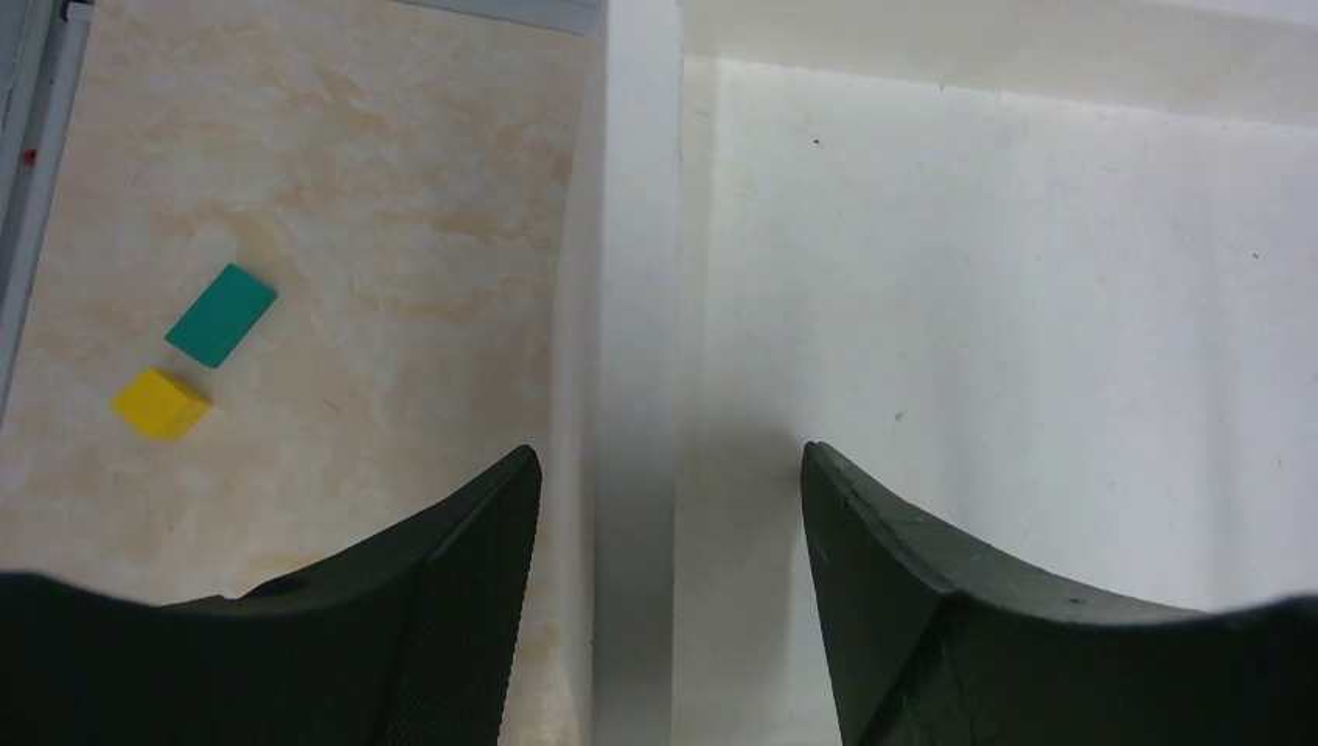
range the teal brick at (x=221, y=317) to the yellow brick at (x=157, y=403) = 5.2 cm.
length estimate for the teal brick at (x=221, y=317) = 5.1 cm.
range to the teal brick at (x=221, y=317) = 34.4 cm.
